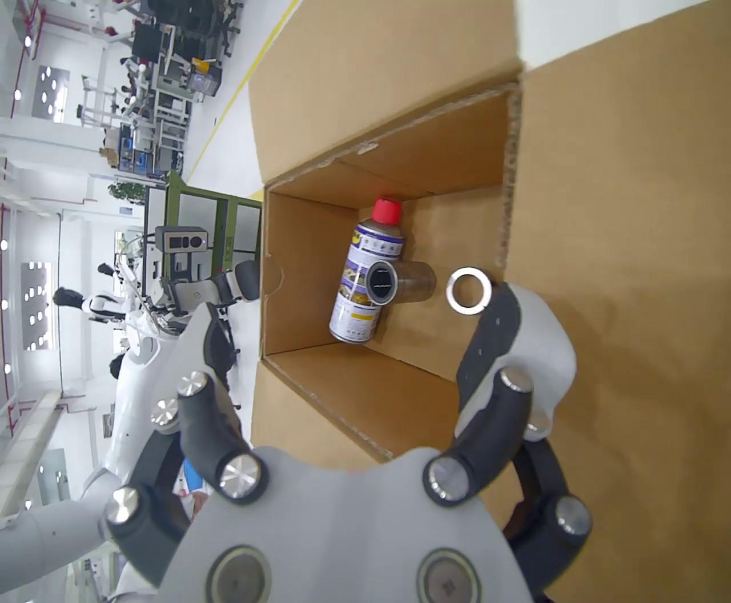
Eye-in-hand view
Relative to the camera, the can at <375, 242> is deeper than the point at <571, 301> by 224 mm.
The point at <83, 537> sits 352 mm from the camera.
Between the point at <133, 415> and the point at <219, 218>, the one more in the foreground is the point at <133, 415>.
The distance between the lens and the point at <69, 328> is 4864 mm.
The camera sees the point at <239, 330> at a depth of 2821 mm.
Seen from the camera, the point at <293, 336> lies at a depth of 400 mm.
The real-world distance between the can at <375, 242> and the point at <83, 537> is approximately 608 mm.
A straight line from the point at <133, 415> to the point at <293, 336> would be 295 mm long.
